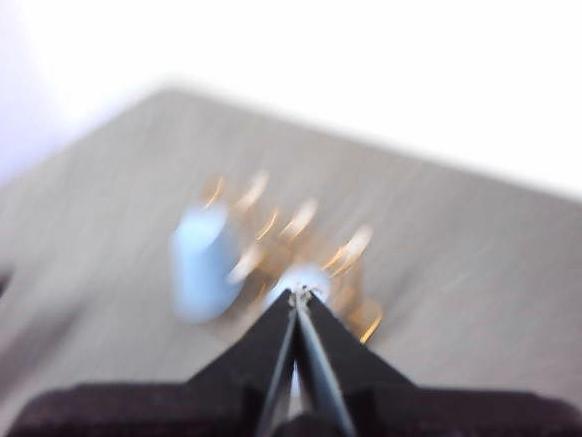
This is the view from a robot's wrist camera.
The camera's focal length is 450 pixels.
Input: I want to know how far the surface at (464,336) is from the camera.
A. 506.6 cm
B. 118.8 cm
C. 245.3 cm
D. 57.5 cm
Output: D.
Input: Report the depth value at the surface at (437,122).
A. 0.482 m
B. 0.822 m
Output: B.
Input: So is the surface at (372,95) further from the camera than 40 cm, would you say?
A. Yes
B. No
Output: A.
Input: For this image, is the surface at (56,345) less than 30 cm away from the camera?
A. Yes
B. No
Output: B.
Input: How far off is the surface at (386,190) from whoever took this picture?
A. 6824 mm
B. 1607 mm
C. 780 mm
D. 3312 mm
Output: C.
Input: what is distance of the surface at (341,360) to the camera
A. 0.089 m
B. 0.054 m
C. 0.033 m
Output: A.
